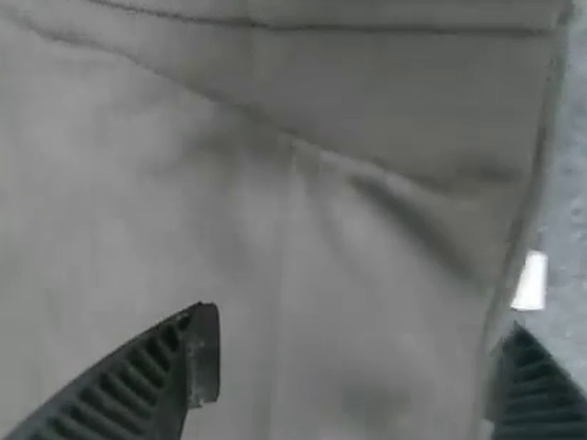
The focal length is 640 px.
How much more distant from the viewpoint is point [17, 383] than point [541, 439]?
[A] 5.0 cm
[B] 8.3 cm
B
Can you tell how far the olive shirt at [224, 162] is from the camera?
[A] 43.0 cm
[B] 9.6 cm
[C] 15.9 cm
[D] 26.1 cm
C
How far back from the lens is point [408, 95]?
[A] 141.5 cm
[B] 66.8 cm
[C] 14.9 cm
[D] 31.5 cm
C
Length of the straight line joining the olive shirt at [224, 162] and point [541, 439]?
[A] 27.3 cm
[B] 13.6 cm
[C] 9.6 cm
[D] 19.3 cm
C
